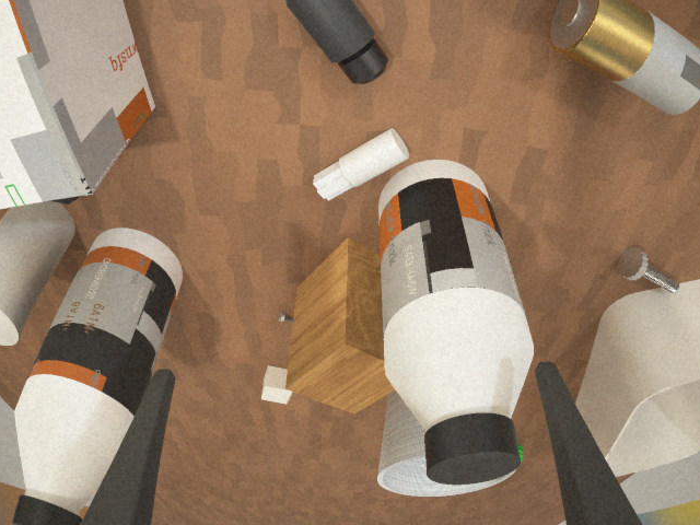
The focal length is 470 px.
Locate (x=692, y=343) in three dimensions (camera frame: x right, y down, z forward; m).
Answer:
(0.210, 0.050, 0.232)

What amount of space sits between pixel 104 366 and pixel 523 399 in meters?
0.321

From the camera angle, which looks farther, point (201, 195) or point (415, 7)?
point (201, 195)

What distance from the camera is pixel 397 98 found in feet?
0.615

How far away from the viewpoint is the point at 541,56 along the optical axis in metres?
0.170

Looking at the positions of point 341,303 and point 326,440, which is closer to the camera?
point 341,303

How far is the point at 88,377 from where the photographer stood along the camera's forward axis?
17.7 cm

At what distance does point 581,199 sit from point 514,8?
108mm

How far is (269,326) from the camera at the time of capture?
0.978ft

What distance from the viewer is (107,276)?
0.704 ft

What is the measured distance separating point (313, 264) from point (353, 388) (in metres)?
0.073

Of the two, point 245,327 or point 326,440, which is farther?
point 326,440

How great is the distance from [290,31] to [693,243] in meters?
0.260

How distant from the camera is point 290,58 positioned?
175mm

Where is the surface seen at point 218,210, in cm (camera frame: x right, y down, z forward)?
(-6.7, -2.6, 23.1)

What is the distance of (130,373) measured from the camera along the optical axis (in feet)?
0.644

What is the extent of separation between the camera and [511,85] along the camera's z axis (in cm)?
18.0
